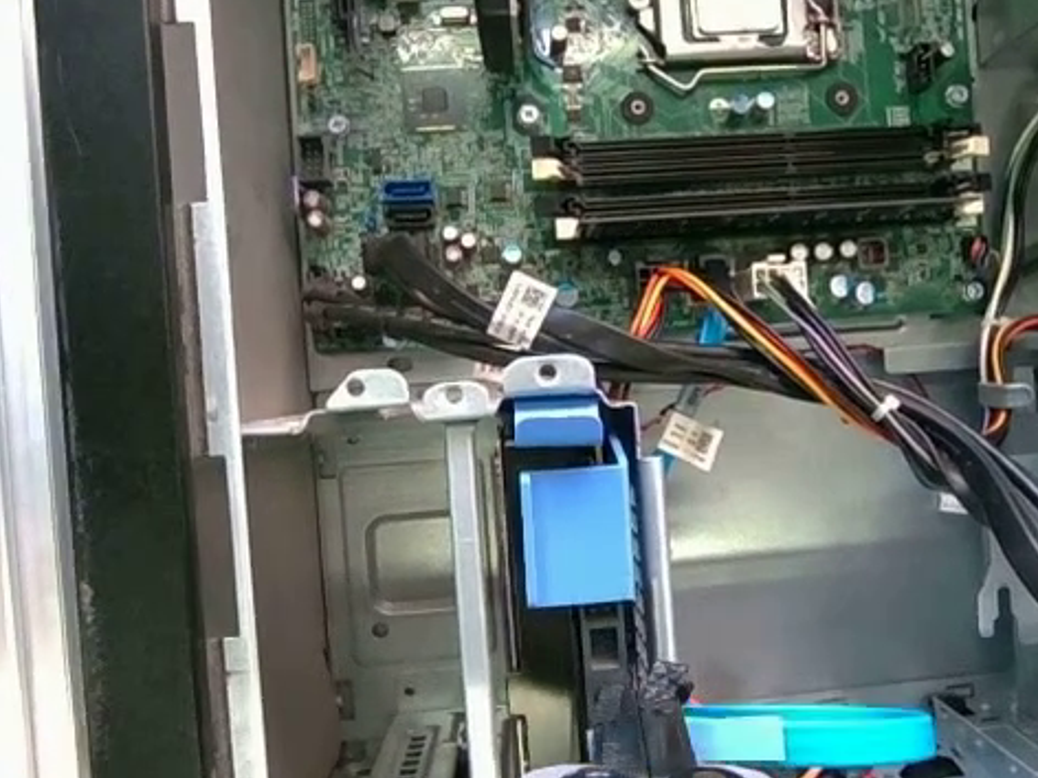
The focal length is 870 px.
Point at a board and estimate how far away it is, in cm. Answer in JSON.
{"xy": [372, 130], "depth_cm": 30.1}
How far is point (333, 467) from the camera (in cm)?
31.4
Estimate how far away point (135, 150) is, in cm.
14.4
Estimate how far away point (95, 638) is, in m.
0.143
